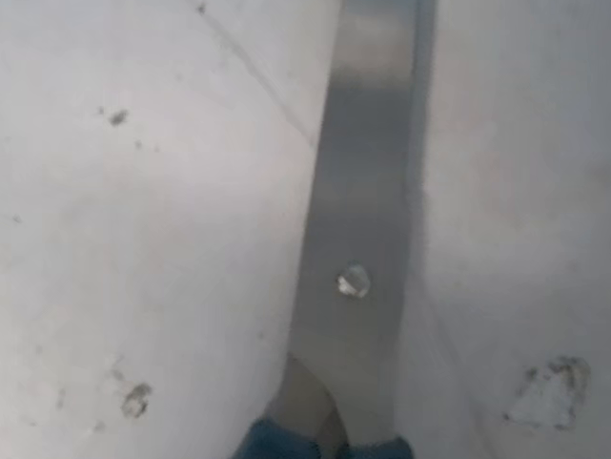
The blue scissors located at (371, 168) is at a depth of 0.093 m.
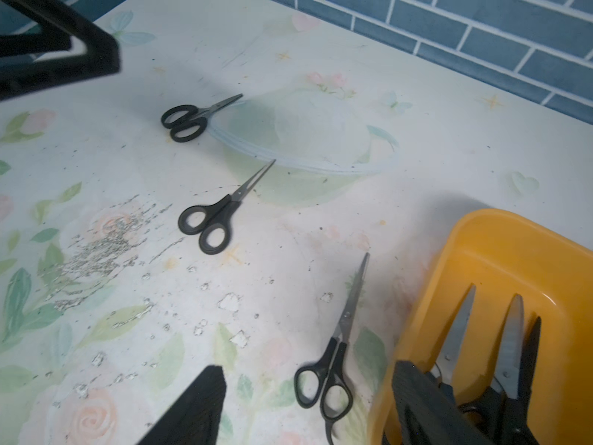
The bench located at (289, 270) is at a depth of 0.271 m.
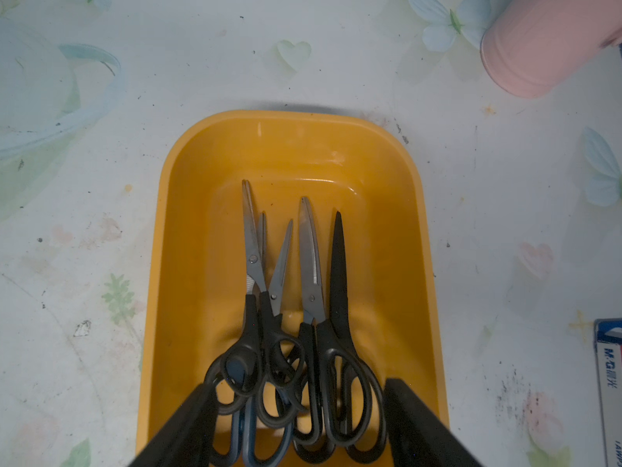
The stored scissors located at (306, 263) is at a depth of 0.214 m.
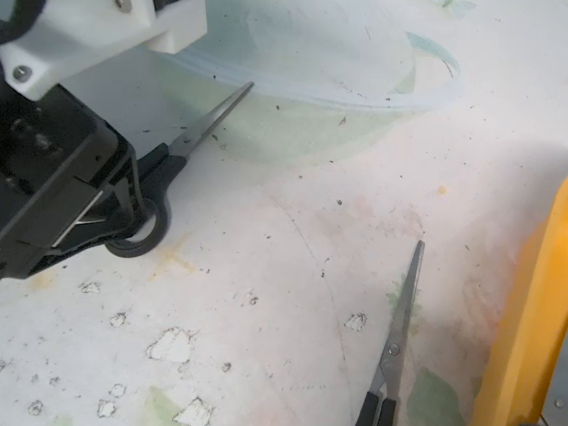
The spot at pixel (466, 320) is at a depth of 0.242 m.
